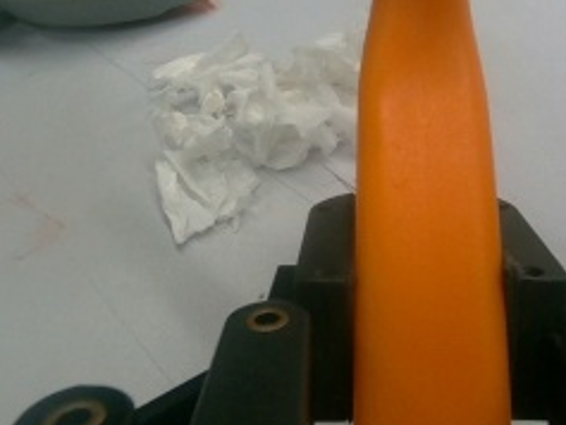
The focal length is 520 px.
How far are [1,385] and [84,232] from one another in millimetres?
72

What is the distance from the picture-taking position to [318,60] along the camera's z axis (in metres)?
0.251

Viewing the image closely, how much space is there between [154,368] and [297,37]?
235mm

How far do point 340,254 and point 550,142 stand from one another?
7.98 inches

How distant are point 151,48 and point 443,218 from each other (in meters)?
0.326

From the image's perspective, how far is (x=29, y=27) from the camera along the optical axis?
408 millimetres

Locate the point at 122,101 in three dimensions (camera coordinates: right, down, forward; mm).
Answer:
(-93, -66, 324)

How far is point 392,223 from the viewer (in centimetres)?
7.8

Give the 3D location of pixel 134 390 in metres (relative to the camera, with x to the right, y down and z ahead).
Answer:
(-0.051, 0.063, 0.194)

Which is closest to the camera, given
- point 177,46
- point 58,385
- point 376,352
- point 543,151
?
point 376,352

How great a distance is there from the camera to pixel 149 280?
227 millimetres

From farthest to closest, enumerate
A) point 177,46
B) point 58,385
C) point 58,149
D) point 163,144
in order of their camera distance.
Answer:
1. point 177,46
2. point 58,149
3. point 163,144
4. point 58,385

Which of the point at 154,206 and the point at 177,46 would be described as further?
the point at 177,46

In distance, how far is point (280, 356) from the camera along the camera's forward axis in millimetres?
65

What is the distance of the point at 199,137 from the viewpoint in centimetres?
24.9

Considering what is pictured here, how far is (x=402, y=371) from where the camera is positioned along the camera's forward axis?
0.071m

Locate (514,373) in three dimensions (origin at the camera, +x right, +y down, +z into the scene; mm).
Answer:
(35, 24, 74)

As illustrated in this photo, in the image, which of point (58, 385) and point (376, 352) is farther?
point (58, 385)

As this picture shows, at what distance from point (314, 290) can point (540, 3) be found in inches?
13.37

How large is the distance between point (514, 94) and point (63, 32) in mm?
315

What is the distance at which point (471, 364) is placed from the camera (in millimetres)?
69

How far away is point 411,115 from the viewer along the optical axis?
84mm
